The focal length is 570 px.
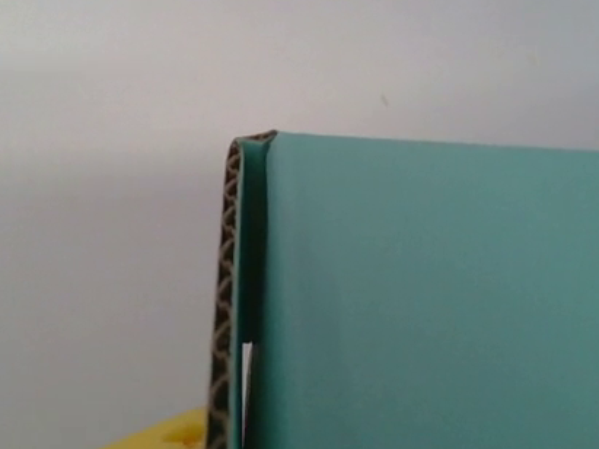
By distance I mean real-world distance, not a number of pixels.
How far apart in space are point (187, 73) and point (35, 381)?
0.452ft

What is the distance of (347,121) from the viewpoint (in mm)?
252

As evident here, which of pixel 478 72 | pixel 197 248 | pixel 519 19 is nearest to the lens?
pixel 197 248

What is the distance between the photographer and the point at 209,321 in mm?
173

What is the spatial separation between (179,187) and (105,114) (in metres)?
0.040

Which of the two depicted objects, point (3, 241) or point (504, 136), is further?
point (504, 136)

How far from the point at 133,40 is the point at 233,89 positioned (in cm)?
4.6

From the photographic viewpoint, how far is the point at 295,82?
0.833ft

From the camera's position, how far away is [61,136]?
189mm

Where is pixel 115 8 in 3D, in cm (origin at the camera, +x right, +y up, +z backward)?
(-7.9, 9.3, -23.8)

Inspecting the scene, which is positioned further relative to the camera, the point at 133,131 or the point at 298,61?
the point at 298,61

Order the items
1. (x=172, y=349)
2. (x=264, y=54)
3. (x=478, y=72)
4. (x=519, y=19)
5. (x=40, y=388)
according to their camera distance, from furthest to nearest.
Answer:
(x=519, y=19) → (x=478, y=72) → (x=264, y=54) → (x=172, y=349) → (x=40, y=388)

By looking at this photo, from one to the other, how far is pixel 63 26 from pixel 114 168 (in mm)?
73

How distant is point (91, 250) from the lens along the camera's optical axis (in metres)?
0.170

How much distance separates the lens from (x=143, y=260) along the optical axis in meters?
0.175

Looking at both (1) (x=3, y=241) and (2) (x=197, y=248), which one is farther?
(2) (x=197, y=248)

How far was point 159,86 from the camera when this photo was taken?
221 mm

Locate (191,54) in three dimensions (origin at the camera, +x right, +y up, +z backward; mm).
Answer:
(-46, 72, -239)

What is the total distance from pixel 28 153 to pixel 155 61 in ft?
0.233

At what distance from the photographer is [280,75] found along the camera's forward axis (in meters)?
0.254

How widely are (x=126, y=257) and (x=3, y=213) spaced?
39 mm

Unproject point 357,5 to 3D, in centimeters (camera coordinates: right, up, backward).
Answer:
(3.1, 11.9, -31.3)

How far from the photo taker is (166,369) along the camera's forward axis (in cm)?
15.8
